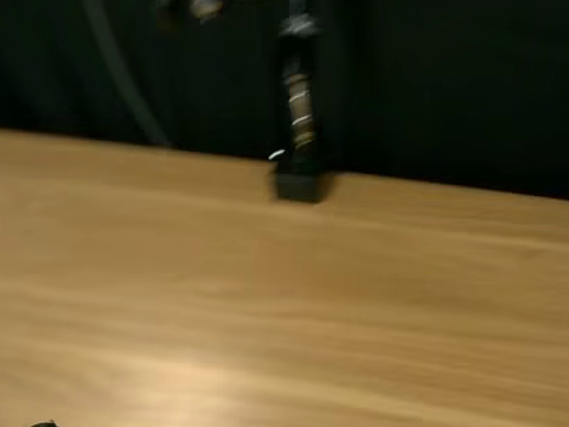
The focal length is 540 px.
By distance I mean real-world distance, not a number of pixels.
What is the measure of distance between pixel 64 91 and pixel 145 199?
0.769ft

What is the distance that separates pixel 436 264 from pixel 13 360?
373 millimetres

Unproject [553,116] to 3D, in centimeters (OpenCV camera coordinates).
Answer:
(27.9, -10.2, 54.8)

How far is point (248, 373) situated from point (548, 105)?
1.311ft

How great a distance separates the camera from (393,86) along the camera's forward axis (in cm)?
59.3

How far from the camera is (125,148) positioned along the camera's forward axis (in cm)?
62.9

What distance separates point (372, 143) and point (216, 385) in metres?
0.359

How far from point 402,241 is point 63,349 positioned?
0.312 metres

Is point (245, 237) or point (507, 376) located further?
point (245, 237)

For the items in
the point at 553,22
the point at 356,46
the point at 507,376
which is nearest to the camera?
the point at 507,376

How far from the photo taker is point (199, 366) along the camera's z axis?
0.438 metres

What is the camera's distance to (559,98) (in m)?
0.531

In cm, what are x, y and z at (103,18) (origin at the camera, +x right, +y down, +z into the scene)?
(-19.4, -21.0, 61.4)

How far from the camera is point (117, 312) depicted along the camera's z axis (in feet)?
1.584

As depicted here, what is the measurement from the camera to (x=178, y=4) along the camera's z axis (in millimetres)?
367

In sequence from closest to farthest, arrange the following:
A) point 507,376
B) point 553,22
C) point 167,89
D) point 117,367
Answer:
point 507,376
point 117,367
point 553,22
point 167,89

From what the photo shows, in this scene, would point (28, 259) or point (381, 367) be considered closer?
point (381, 367)

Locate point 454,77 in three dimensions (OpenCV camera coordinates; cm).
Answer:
(17.6, -14.1, 55.9)

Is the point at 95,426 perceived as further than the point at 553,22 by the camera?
No

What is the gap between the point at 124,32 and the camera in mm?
629

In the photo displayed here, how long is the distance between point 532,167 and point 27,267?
1.772 feet

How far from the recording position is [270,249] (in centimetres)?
50.8

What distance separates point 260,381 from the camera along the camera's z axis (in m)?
0.422
